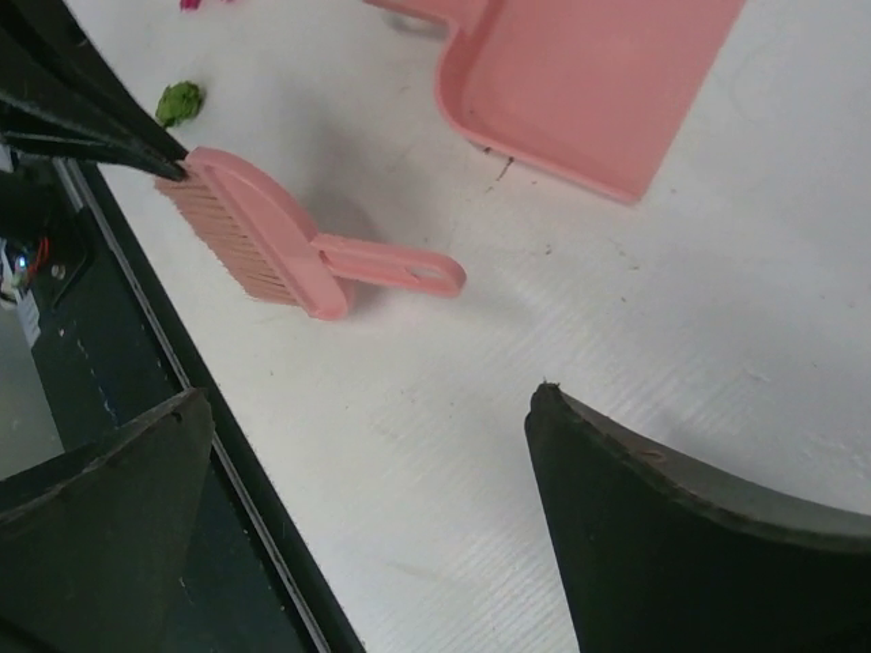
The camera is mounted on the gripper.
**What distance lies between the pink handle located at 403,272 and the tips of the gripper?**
Roughly 0.127 metres.

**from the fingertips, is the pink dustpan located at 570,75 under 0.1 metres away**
No.

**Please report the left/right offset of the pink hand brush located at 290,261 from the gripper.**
0.043 metres to the left.

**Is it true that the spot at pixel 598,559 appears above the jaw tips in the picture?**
No.

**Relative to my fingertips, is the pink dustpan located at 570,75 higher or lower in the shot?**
Higher.

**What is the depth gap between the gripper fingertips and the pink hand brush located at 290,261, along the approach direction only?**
Roughly 0.144 metres.

